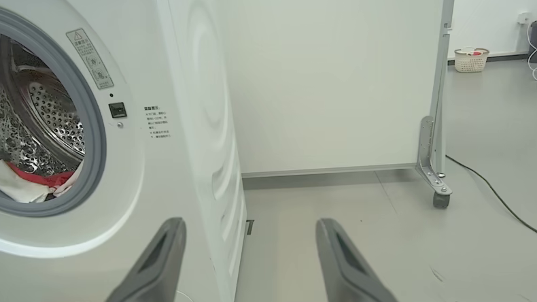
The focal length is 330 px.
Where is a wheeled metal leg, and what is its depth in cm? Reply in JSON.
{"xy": [426, 130], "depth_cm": 99.1}
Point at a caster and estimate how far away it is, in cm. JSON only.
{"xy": [442, 198], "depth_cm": 92.2}
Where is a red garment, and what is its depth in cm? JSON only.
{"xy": [52, 181], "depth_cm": 60.3}
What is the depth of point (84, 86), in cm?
44.0
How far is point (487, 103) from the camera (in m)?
1.682
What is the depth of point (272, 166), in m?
1.108
